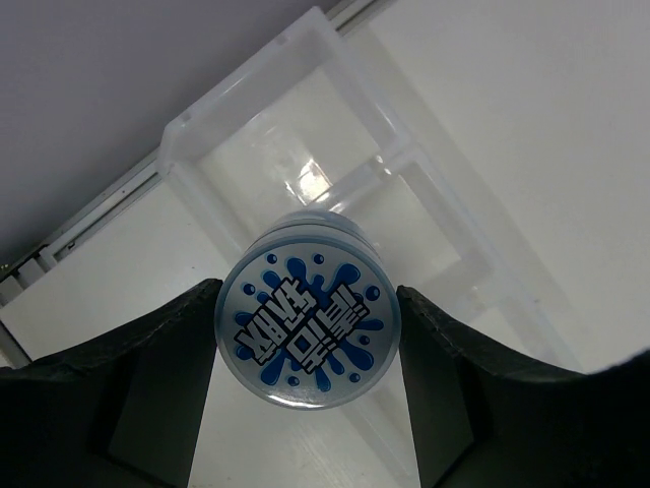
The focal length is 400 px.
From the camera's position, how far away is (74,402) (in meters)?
0.062

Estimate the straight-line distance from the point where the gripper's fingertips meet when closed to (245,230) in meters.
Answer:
0.236

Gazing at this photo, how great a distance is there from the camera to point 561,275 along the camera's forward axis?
14.44 inches

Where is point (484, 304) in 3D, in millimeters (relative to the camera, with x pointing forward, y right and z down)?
(294, 118, 42)

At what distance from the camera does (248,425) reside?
0.389 m

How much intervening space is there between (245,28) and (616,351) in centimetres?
44.3

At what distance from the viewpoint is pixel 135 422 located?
8.1 centimetres

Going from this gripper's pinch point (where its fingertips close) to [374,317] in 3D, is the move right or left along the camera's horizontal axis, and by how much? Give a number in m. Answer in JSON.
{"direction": "right", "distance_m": 0.022}

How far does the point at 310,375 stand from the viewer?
0.136 meters

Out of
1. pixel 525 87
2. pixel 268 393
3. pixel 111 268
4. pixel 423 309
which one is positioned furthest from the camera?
pixel 111 268

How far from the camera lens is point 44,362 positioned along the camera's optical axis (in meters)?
0.074

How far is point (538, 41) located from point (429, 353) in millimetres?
368

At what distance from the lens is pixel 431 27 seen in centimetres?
35.6

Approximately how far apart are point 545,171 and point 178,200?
13.44 inches

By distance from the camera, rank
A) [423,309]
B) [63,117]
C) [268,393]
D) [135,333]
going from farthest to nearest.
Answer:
1. [63,117]
2. [268,393]
3. [423,309]
4. [135,333]

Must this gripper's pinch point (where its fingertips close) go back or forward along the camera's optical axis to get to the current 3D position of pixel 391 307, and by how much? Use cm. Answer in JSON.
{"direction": "back", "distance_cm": 1.9}

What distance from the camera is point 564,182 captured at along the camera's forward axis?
0.361 meters

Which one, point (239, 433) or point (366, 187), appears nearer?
point (366, 187)

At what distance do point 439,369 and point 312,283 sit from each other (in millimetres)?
51

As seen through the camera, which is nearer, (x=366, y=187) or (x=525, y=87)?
(x=366, y=187)

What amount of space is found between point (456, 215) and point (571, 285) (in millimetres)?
162

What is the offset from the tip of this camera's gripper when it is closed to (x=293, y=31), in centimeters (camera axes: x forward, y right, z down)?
(13.4, -1.7, -17.2)

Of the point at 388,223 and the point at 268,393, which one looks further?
the point at 388,223

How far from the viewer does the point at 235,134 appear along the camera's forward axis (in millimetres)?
368

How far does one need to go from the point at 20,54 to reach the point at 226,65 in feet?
0.577

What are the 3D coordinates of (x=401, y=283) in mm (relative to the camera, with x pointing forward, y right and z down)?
(372, 71, 33)

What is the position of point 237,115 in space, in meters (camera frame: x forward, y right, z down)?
(0.333, -0.074, -0.111)
